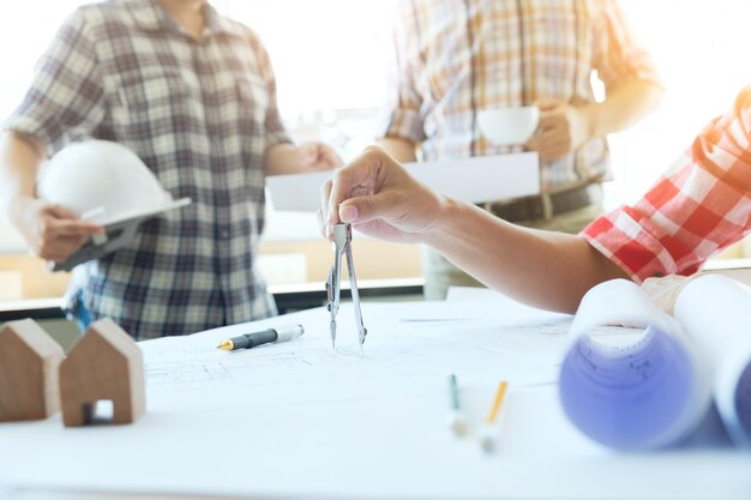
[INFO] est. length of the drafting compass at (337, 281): 0.15 m.
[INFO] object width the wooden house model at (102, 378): 0.08 m.
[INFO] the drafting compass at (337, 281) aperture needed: 0.03 m.
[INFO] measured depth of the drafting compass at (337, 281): 1.23 m.
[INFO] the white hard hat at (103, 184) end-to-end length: 0.25 m.
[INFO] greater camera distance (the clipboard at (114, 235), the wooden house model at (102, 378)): The clipboard.
